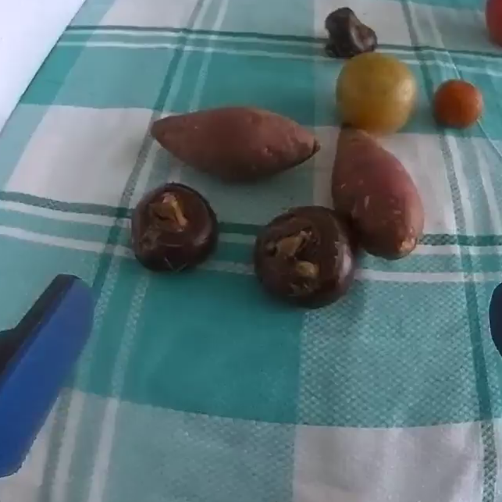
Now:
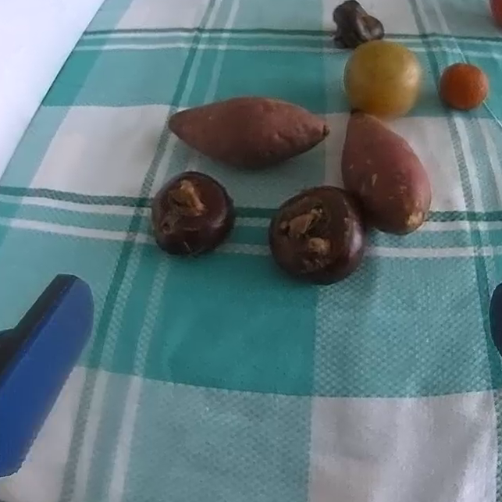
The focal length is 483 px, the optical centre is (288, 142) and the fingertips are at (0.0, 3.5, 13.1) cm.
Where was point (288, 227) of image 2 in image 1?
[275, 248]
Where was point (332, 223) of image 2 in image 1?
[322, 246]
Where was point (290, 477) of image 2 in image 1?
out of view
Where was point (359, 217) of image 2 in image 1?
[349, 239]
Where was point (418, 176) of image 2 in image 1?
[411, 200]
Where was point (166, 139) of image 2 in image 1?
[149, 146]
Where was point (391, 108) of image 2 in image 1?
[384, 125]
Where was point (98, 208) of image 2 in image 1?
[75, 217]
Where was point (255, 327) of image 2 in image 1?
[238, 350]
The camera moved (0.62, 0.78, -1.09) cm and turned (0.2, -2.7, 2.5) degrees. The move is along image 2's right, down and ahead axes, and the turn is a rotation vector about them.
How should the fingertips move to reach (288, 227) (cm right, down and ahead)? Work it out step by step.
Same point in image 1: (275, 248)
Lens distortion: small
With the camera's turn undone = (275, 248) rotated by (-0.2, 2.7, -2.5) degrees = (302, 250)
Parallax in y = 250 − 227 = 23 px
Pixels from centre = 250 − 142 = 108 px
Depth = (focal length × move down − pixels from centre × move ahead) / parallax = (483 × 0.78 − 108 × (-1.09)) / 23 = (376.74 − (-117.72)) / 23 = 494.46 / 23 = 21.5 cm
Right of the camera = (x − centre x) × depth / focal length = (288 − 288) × 21.5 / 483 = 0.0 cm
Down from the camera = (y − centre y) × depth / focal length = (227 − 142) × 21.5 / 483 = 3.8 cm
From the fingertips = (right, down, depth) − fingertips = (0.0, 3.8, 21.5) − (0.0, 3.5, 13.1) = (0.0, 0.3, 8.4) cm
Between the fingers? no
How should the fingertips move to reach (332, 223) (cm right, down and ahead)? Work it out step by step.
Same point in image 1: (322, 246)
Lens distortion: small
With the camera's turn undone = (322, 246) rotated by (-0.2, 2.7, -2.5) degrees = (350, 246)
Parallax in y = 246 − 223 = 23 px
Pixels from centre = 246 − 142 = 104 px
Depth = (focal length × move down − pixels from centre × move ahead) / parallax = (483 × 0.78 − 104 × (-1.09)) / 23 = (376.74 − (-113.36)) / 23 = 490.1 / 23 = 21.3 cm
Right of the camera = (x − centre x) × depth / focal length = (332 − 288) × 21.3 / 483 = 1.9 cm
Down from the camera = (y − centre y) × depth / focal length = (223 − 142) × 21.3 / 483 = 3.6 cm
From the fingertips = (right, down, depth) − fingertips = (1.9, 3.6, 21.3) − (0.0, 3.5, 13.1) = (1.9, 0.1, 8.2) cm
Between the fingers? no
